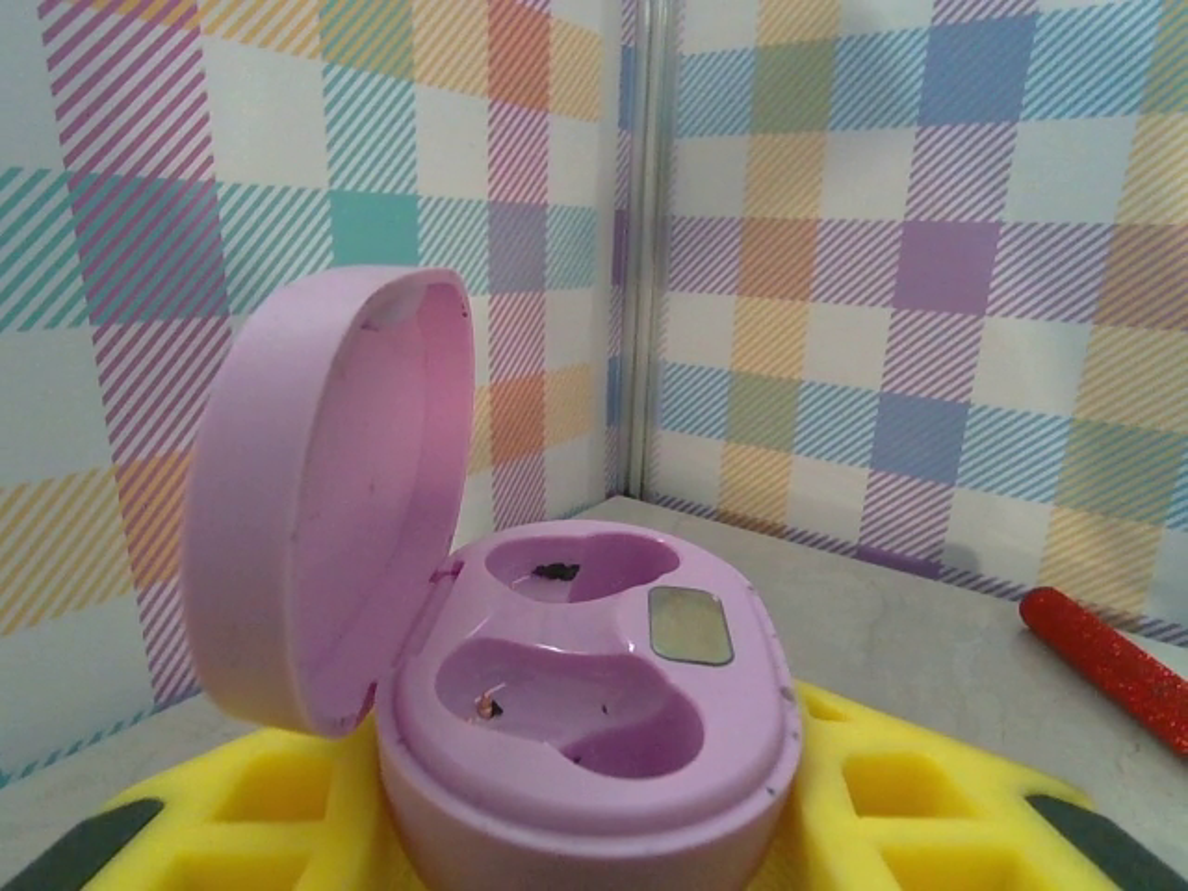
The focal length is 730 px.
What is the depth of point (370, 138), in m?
0.569
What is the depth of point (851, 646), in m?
0.589
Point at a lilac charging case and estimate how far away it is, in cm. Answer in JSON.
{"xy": [576, 685], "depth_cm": 7.2}
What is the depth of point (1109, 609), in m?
0.696
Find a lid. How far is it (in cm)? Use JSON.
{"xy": [327, 463], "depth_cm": 7.5}
